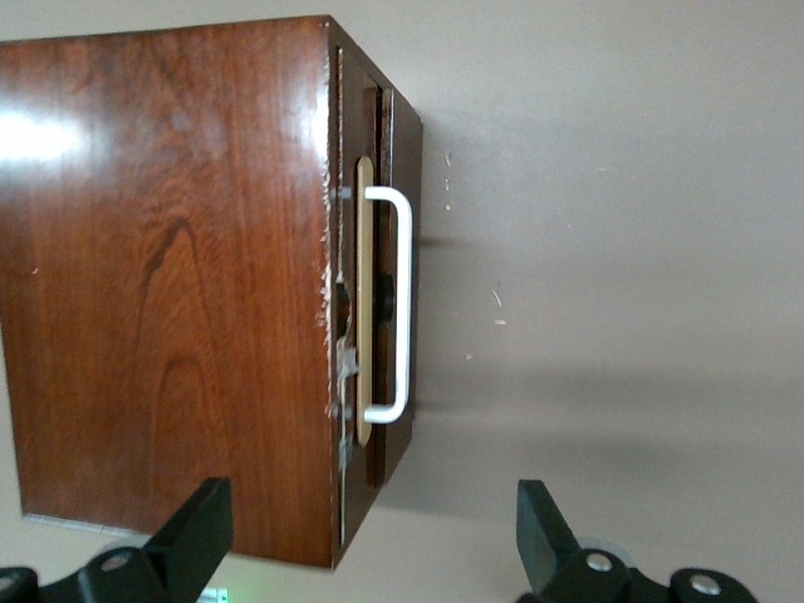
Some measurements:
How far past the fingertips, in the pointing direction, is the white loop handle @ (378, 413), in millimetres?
182

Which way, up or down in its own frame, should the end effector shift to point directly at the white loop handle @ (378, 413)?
down

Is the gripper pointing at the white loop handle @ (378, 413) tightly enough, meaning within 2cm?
no

